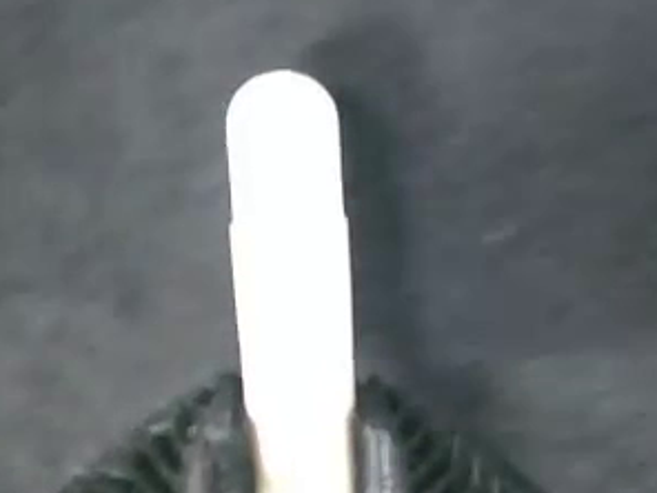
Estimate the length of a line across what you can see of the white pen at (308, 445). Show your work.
Actual size ≈ 1.2 cm
Edges: (256, 449), (352, 443)
Size in pixels = √((352 - 256)² + (449 - 443)²) = 96 px
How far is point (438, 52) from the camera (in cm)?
10.7
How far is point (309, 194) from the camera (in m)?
0.107
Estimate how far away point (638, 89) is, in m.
0.107
